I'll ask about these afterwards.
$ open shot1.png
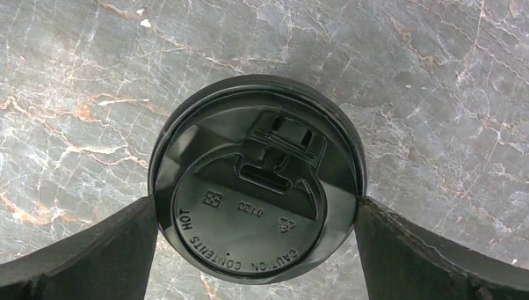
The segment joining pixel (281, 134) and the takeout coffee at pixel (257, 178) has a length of 2 cm.
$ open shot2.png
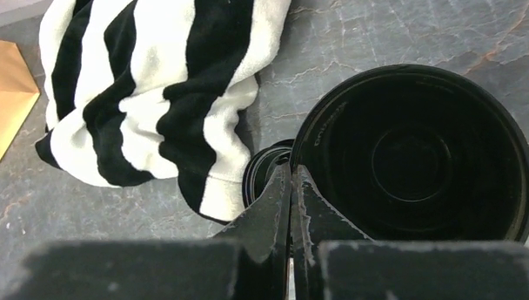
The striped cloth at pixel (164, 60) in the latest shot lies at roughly 34 cm from the camera.
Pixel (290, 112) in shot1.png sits 13 cm from the camera.
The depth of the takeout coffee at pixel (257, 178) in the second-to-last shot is 14 cm.
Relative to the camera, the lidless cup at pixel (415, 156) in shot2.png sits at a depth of 21 cm.
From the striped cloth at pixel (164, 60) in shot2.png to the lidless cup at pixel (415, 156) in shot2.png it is 23 cm.
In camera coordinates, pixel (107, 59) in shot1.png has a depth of 25 cm.
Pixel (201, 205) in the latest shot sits 36 cm from the camera.
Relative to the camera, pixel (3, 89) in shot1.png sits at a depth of 25 cm.
